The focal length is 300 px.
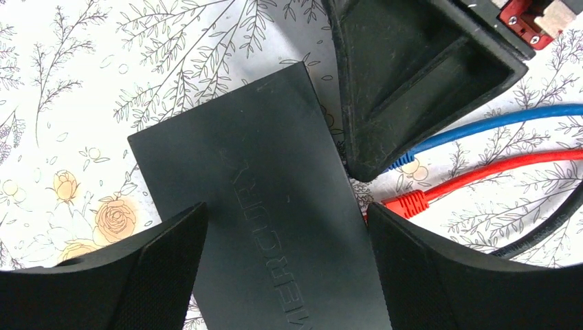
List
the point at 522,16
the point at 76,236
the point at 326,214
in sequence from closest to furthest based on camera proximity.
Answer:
the point at 522,16 < the point at 326,214 < the point at 76,236

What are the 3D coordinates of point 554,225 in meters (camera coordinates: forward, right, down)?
(0.157, 0.141, 0.031)

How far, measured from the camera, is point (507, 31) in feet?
0.29

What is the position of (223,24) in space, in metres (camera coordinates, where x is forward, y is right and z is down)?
(0.168, -0.040, -0.082)

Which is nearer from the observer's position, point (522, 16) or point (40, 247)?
point (522, 16)

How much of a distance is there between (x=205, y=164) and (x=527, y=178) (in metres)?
0.17

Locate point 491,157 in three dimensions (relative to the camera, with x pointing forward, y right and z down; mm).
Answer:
(161, 109, -6)

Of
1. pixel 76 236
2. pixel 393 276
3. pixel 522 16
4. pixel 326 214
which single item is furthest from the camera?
pixel 76 236

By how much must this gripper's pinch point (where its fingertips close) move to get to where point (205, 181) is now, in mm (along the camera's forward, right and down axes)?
(2, -43, -12)

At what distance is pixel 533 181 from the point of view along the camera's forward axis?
0.16 meters

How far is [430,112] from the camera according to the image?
12.0 centimetres

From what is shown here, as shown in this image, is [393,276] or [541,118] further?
[541,118]

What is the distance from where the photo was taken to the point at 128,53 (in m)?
0.17

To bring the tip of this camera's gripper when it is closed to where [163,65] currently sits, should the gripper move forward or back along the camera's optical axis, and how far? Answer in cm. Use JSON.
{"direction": "forward", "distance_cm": 2.4}

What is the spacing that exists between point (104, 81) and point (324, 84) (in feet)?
0.43

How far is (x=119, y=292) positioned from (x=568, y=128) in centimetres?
21.3

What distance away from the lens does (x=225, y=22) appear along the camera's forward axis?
168 millimetres

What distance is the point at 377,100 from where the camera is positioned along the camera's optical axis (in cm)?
12.1

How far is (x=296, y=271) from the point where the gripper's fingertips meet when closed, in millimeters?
34

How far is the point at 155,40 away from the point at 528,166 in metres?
0.22

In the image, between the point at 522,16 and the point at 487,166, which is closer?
the point at 522,16

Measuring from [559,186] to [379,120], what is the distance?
0.12m

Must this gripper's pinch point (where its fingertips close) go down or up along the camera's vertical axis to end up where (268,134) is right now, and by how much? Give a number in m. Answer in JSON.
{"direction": "up", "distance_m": 0.035}

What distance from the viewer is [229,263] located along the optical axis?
0.15 metres

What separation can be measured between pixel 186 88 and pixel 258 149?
0.213ft

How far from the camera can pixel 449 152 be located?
0.16m

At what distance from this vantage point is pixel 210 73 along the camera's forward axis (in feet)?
0.56
